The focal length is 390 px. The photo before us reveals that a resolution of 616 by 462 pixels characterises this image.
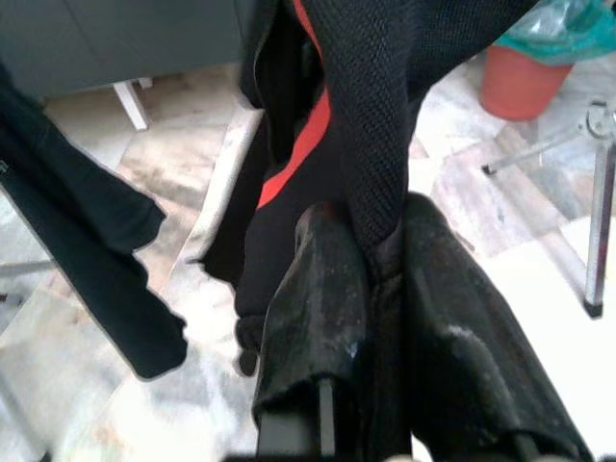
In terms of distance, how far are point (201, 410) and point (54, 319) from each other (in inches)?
16.07

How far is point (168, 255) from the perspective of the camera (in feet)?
2.987

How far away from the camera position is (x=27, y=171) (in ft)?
0.958

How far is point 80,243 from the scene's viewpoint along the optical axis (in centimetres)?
34.6

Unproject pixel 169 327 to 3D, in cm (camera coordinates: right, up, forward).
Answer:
(-17.5, -12.8, 48.6)

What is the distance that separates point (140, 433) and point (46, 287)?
17.01 inches

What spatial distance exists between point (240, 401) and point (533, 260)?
0.655 m

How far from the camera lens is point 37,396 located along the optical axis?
0.741 meters

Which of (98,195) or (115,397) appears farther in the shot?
(115,397)

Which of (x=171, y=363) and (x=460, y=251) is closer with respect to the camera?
(x=460, y=251)

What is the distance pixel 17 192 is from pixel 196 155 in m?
0.840

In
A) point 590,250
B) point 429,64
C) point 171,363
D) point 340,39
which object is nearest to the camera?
point 340,39

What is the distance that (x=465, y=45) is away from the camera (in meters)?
0.088

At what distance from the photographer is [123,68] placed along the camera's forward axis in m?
0.969

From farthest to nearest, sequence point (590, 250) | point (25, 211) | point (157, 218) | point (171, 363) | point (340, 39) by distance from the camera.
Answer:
point (590, 250)
point (171, 363)
point (157, 218)
point (25, 211)
point (340, 39)

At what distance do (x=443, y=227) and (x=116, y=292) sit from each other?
40.1 centimetres

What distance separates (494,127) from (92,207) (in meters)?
1.032

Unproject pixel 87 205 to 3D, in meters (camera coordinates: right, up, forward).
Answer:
(-0.192, 0.018, 0.333)

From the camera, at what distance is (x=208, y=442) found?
66.6cm

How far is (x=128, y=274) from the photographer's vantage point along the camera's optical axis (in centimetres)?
40.3

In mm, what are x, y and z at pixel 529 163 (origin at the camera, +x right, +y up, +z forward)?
(552, 158, 971)

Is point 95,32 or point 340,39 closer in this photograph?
point 340,39

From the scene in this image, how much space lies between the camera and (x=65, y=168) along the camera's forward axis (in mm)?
310
